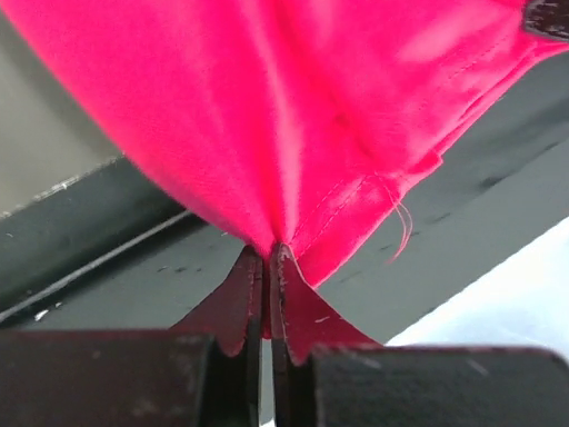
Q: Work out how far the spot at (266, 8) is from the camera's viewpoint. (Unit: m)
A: The depth of the spot at (266, 8) is 0.139 m.
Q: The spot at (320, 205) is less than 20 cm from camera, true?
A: yep
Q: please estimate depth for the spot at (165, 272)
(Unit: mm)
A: The camera sees the spot at (165, 272) at a depth of 178 mm.
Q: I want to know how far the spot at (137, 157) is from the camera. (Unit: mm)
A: The spot at (137, 157) has a depth from the camera of 147 mm.
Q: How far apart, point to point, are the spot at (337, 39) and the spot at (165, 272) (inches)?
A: The 3D distance between the spot at (337, 39) and the spot at (165, 272) comes to 4.4 in.
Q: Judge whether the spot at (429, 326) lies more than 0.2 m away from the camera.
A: yep
